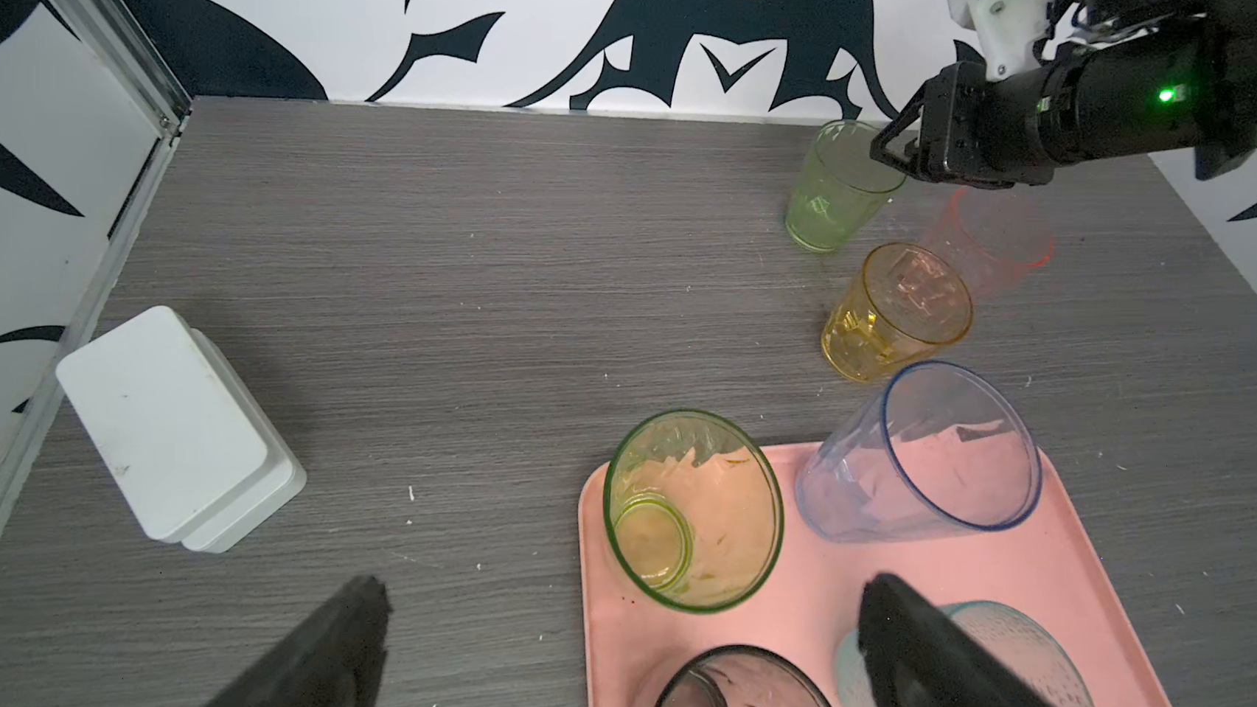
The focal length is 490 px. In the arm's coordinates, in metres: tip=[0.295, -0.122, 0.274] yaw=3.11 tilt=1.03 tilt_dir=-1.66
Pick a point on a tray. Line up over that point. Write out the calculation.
Tray: at (1031, 568)
Where the gripper would land: (570, 643)
Gap right in the picture ~ 0.339 m
Gap up in the picture ~ 0.043 m
Picture right, in the arm's axes = (cos(yaw), sin(yaw)) = (cos(3.11), sin(3.11)) = (-1.000, 0.032)
Picture up, in the arm's axes = (-sin(yaw), cos(yaw)) = (-0.032, -1.000)
Move = gap right * picture right + gap up * picture up = 0.339 * (-1.000, 0.032) + 0.043 * (-0.032, -1.000) = (-0.340, -0.032) m
Target = tip + move = (0.295, -0.122) + (-0.340, -0.032) = (-0.045, -0.154) m
Length of the move = sqrt((-0.340)**2 + (-0.032)**2) = 0.342 m
Lined up already (within 0.02 m)? 0.342 >= 0.02, so no
